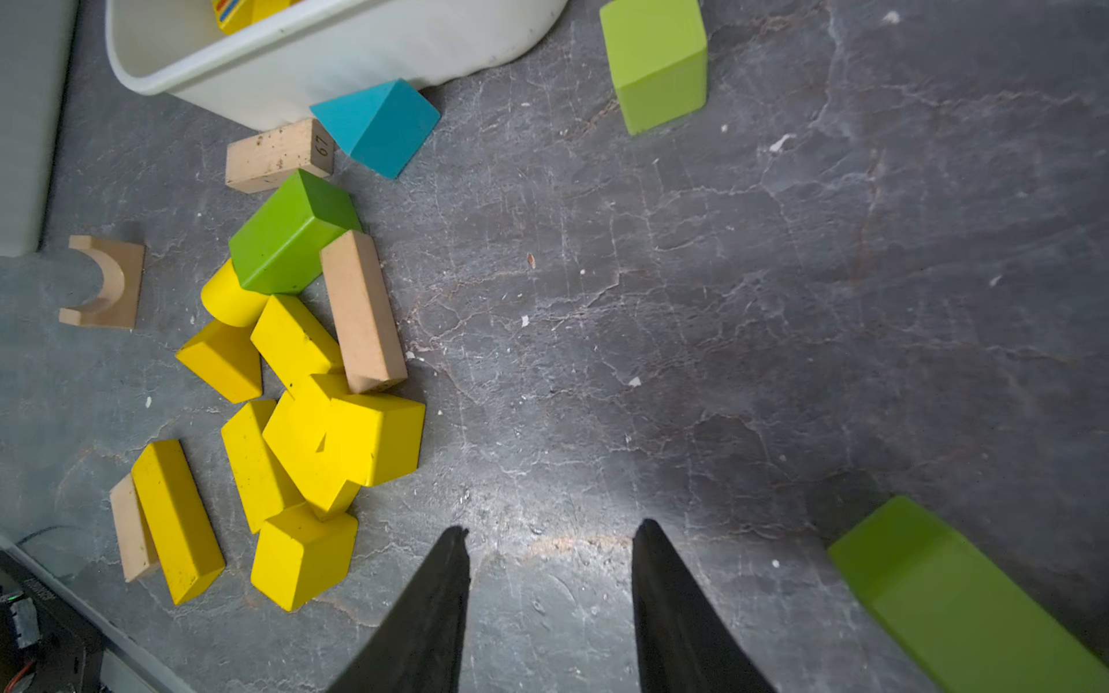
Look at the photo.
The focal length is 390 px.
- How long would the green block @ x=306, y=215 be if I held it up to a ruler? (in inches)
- 2.7 inches
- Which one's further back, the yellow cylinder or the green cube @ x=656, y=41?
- The yellow cylinder
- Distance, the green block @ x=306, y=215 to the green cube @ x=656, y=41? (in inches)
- 6.5 inches
